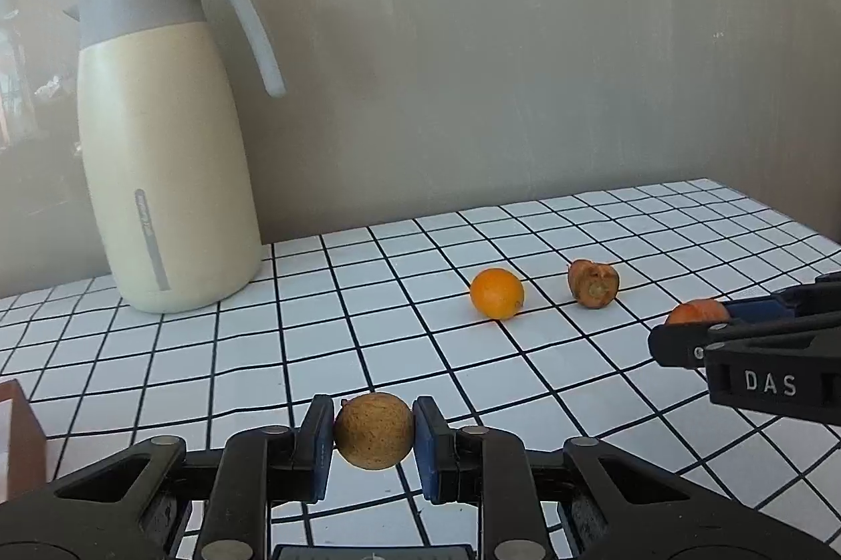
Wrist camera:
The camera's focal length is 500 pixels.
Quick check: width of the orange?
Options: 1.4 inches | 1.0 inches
1.4 inches
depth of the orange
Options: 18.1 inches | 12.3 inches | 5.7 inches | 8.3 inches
12.3 inches
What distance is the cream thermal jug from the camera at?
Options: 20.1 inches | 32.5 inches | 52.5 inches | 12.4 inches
12.4 inches
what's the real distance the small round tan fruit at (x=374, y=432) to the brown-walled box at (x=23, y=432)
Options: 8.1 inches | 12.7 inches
8.1 inches
